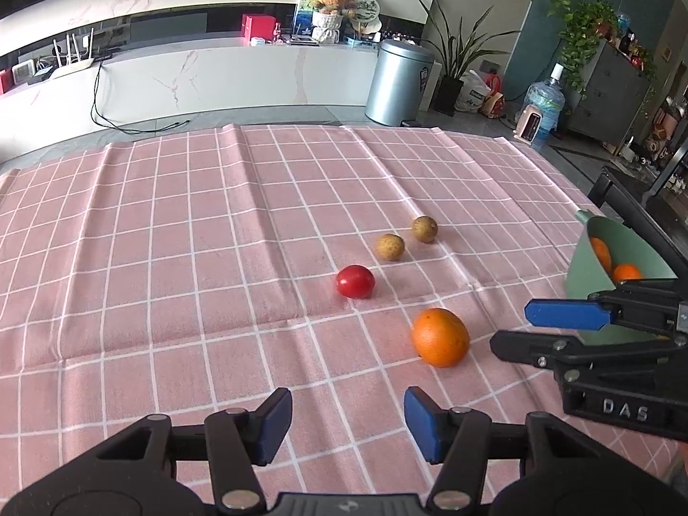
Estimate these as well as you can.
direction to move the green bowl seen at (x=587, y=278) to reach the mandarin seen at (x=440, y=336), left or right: left
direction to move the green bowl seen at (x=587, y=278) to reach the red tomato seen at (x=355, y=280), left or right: left
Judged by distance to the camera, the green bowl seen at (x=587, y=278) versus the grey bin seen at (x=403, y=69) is closer.
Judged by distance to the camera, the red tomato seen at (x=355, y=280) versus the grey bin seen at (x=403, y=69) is closer.
